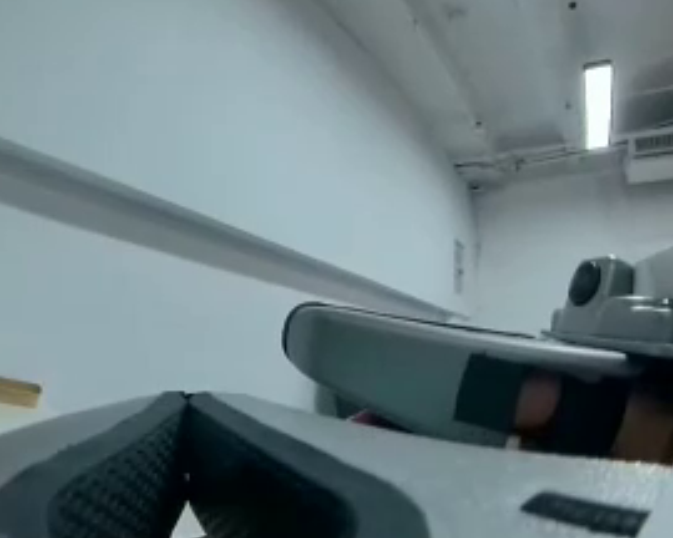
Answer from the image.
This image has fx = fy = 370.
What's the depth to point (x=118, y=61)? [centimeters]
98.2 cm, roughly.
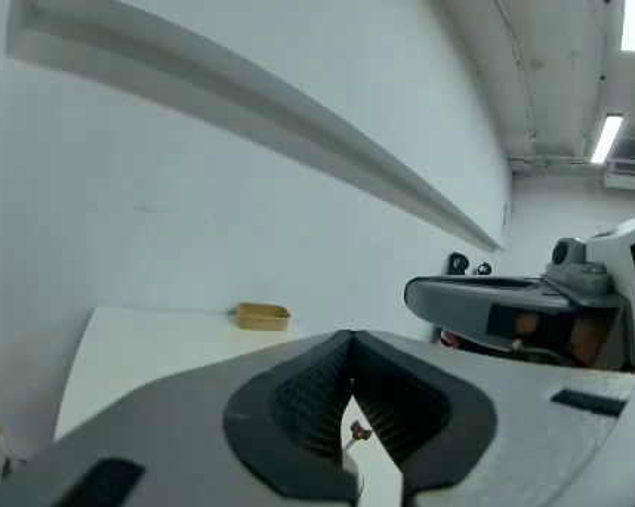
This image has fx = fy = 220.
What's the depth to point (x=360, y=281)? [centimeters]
112.0 cm, roughly.
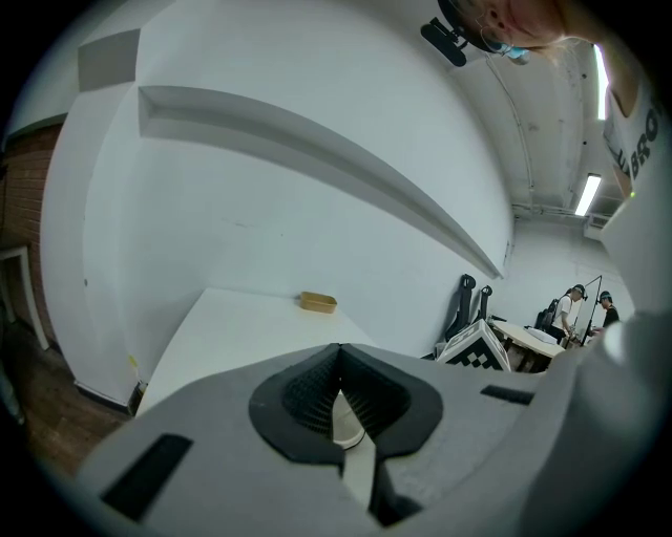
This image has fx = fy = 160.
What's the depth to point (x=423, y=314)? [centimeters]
135.2 cm, roughly.
